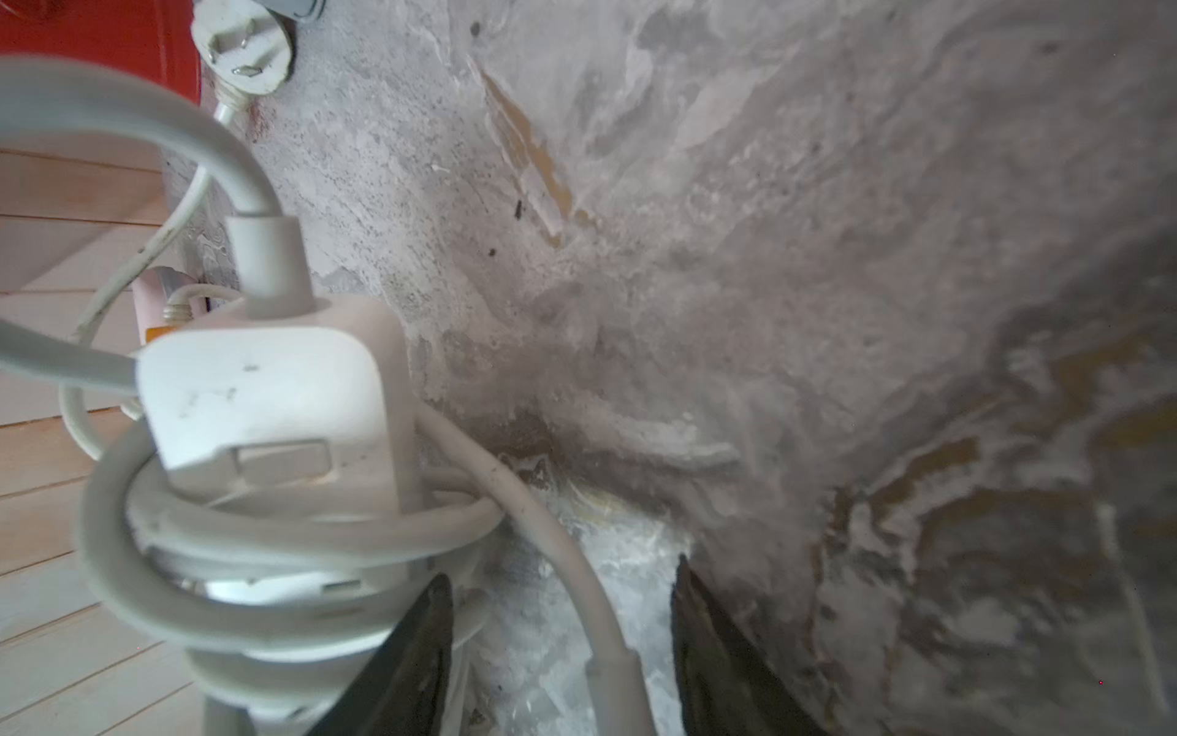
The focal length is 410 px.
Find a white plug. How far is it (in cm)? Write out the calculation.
Position in the image: (239, 34)
Edges: (197, 47), (292, 47)
Apparent size = 292 - 197 = 95 px
Physical size: about 4.0 cm
Distance from the camera = focal length * physical size / apparent size = 410 * 4.0 / 95 = 17.3 cm
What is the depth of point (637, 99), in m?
0.087
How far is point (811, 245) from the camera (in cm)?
7.2
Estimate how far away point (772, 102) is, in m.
0.072
